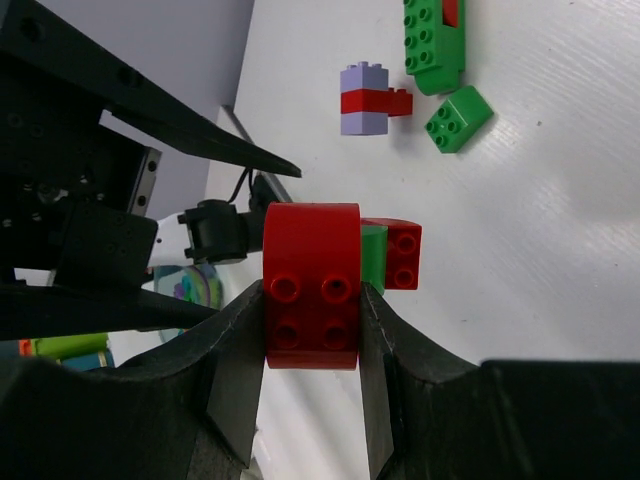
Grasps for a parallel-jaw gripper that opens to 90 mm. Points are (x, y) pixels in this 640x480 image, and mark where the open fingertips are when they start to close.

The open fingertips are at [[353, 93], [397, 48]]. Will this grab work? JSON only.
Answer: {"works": true}

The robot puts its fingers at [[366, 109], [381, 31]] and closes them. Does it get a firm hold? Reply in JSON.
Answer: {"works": false, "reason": "finger_hits_object"}

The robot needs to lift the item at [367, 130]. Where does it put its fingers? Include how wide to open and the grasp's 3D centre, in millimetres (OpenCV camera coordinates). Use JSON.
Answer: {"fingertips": [[362, 138], [392, 59]], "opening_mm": 77, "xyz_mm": [45, -126, 364]}

